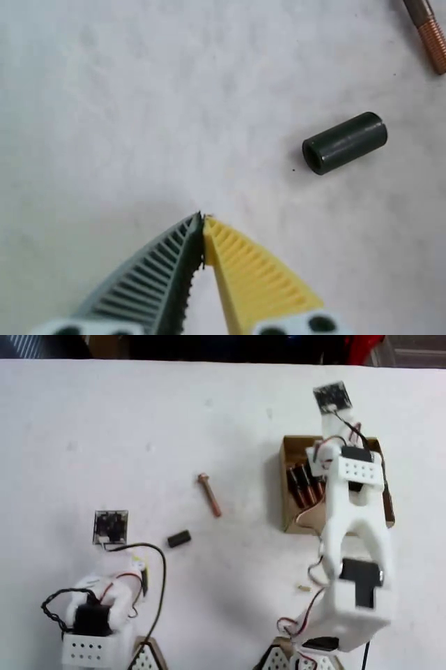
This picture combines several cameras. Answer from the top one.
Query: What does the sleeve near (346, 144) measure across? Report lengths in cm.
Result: That'd be about 1.8 cm.
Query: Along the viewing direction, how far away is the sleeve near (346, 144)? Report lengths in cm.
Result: It's roughly 14.5 cm from the lens.
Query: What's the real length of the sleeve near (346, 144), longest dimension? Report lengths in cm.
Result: Somewhere around 3.9 cm.
